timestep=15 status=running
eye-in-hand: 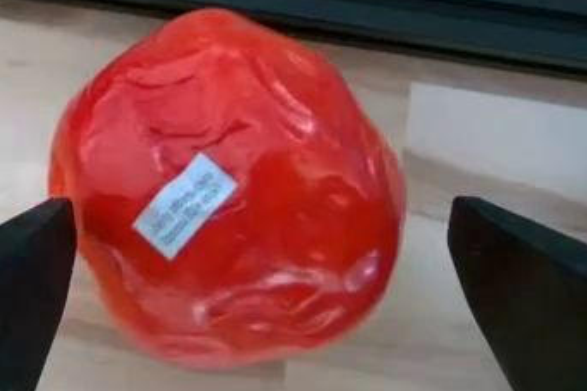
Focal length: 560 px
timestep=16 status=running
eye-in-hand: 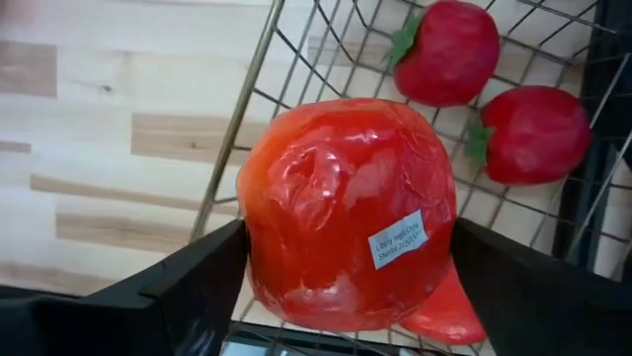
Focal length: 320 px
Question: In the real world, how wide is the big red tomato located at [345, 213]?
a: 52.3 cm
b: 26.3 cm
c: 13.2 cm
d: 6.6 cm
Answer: d

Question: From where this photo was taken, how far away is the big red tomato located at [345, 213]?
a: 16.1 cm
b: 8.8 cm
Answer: b

